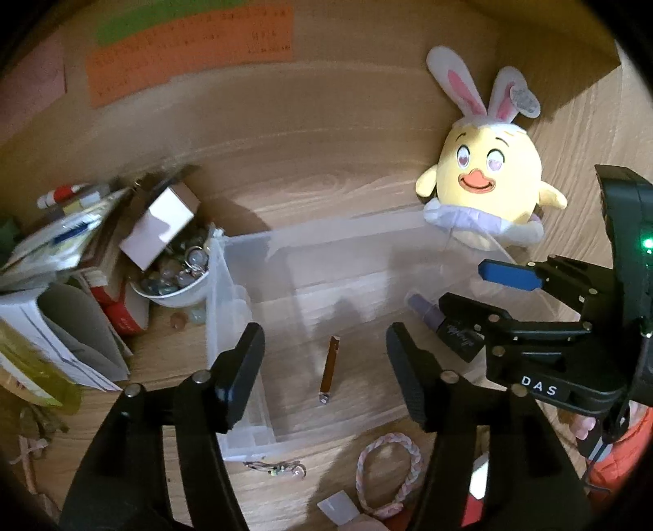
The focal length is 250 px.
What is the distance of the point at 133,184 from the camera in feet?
0.647

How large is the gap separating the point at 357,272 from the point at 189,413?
0.228 m

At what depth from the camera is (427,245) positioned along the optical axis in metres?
0.273

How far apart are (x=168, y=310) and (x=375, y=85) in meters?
0.341

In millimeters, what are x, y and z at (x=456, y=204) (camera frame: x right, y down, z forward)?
(162, -74, 277)

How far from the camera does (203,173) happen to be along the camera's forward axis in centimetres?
22.9

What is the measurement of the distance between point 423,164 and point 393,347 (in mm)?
318

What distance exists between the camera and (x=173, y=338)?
20.8 cm

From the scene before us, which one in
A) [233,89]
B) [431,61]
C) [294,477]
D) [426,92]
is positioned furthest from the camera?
[426,92]

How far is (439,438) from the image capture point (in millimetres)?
49

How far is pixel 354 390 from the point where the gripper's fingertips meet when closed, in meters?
0.088

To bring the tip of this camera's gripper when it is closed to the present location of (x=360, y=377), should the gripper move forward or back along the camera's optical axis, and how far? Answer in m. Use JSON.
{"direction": "forward", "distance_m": 0.061}

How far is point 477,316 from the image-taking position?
0.434 ft

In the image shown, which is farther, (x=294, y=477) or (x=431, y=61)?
(x=431, y=61)

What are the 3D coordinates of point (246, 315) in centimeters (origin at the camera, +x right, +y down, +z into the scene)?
(-7.2, 4.7, 21.9)

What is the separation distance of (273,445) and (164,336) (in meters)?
0.179

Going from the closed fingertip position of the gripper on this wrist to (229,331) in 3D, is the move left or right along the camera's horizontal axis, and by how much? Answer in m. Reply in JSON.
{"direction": "left", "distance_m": 0.067}

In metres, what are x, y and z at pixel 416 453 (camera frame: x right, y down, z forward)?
(0.067, 0.141, 0.139)

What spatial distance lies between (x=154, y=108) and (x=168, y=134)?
0.033 meters

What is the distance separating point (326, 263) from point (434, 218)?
0.124 metres

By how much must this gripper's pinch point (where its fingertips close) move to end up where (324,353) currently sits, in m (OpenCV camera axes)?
(-0.001, 0.043, 0.077)

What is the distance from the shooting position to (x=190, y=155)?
211 mm

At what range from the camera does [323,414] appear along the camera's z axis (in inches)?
6.63

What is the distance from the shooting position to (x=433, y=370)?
76mm

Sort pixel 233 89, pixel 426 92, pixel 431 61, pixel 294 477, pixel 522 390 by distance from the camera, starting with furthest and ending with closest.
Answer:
pixel 426 92, pixel 431 61, pixel 233 89, pixel 294 477, pixel 522 390

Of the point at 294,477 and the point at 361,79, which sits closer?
the point at 294,477

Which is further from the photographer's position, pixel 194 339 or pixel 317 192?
pixel 317 192
